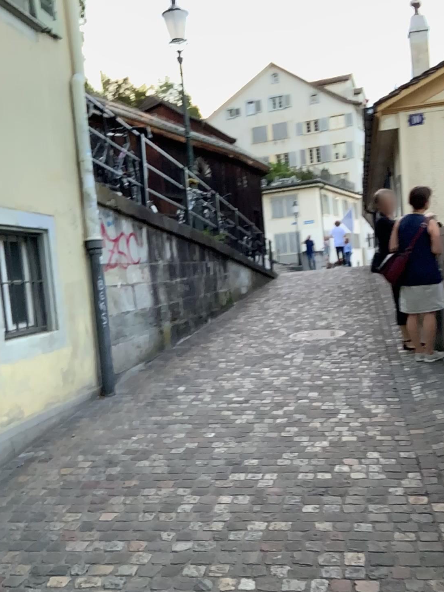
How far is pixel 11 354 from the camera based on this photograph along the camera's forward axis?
4519 millimetres

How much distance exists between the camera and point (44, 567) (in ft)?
9.28

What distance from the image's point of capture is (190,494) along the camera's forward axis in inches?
137

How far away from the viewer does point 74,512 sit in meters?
3.38

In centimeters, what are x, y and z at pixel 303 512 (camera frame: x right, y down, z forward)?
(40, 107, 315)

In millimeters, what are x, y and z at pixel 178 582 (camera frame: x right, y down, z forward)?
(-177, 1166, 2597)

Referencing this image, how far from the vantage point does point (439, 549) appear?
264cm

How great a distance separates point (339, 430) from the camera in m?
4.34

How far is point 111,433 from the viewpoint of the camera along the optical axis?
186 inches

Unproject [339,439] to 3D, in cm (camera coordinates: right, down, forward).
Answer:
(77, 94, 416)

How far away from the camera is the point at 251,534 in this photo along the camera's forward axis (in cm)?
296

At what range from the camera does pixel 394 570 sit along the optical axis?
8.31ft
